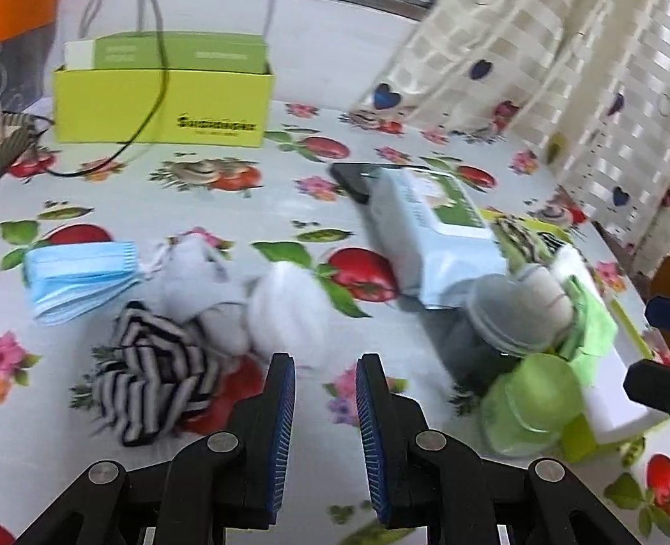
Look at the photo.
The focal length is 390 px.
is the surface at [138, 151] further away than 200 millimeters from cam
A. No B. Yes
B
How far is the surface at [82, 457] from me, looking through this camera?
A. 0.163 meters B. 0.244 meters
A
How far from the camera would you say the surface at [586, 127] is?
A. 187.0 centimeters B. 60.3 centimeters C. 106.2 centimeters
B
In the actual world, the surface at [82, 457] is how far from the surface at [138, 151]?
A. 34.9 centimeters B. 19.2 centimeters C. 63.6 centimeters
A
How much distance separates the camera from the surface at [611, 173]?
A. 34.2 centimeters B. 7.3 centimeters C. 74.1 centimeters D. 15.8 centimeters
C
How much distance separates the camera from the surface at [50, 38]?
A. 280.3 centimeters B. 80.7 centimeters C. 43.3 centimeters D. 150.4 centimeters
C
